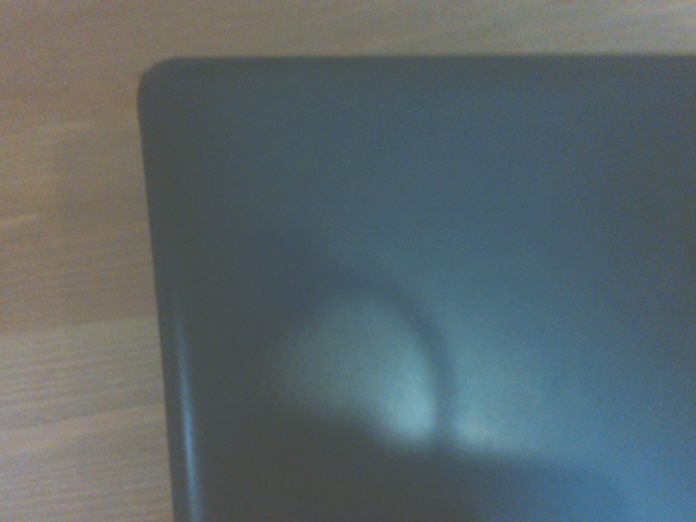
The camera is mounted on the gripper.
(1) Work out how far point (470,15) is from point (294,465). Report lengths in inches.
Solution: Approx. 6.4 in
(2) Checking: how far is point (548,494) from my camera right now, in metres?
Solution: Approx. 0.197 m
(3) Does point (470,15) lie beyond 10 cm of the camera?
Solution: Yes
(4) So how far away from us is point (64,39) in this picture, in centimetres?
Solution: Approx. 23.7 cm
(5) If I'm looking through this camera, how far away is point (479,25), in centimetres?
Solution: Approx. 23.0 cm
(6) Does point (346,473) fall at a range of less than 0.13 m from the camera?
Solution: No
